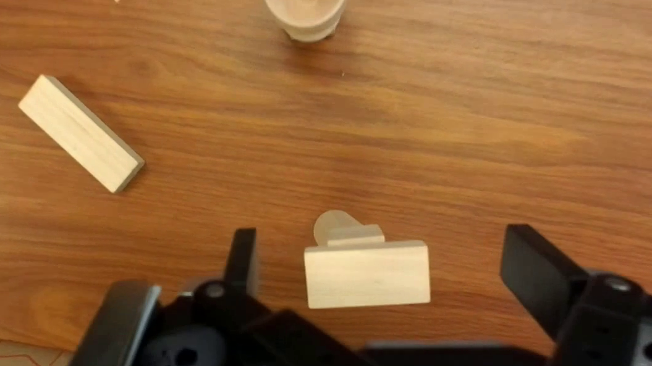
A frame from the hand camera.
The depth of the spot at pixel column 154, row 141 is 13.1 in.
The spot at pixel column 468, row 195 appears at a camera distance of 13.1 in.
In this photo, of the spot at pixel column 610, row 109 and the spot at pixel column 319, row 336, the one closer to the camera is the spot at pixel column 319, row 336.
The picture puts the spot at pixel column 300, row 248 at a depth of 13.4 in.
